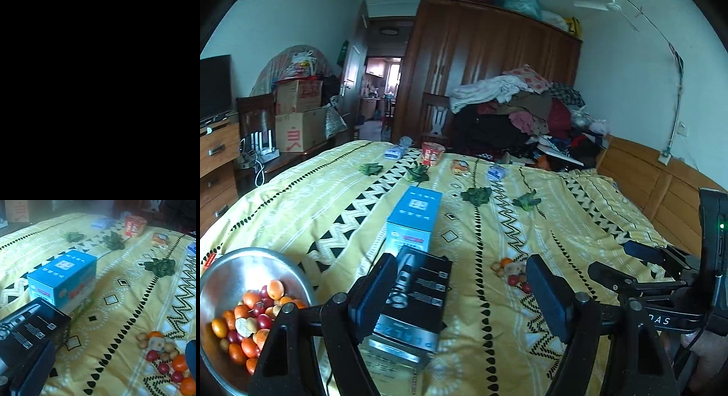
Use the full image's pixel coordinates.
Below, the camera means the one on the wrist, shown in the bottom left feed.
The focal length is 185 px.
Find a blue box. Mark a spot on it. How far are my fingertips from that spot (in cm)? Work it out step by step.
Where the fingertips would meet: at (118, 346), depth ≈ 12.9 cm
Blue box: at (63, 276), depth ≈ 36.8 cm
Ahead = object depth - fingertip depth = 36.8 - 12.9 = 23.9 cm
Right of the fingertips ≈ -11.0 cm
Down from the fingertips ≈ -7.6 cm
Distance = sqrt(ahead^2 + right^2 + down^2) = sqrt(23.9^2 + (-11.0)^2 + (-7.6)^2) = 27.4 cm
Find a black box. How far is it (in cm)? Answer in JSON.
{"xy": [21, 336], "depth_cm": 27.2}
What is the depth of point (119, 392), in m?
0.310
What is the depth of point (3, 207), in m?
1.421
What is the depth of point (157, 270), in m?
0.700
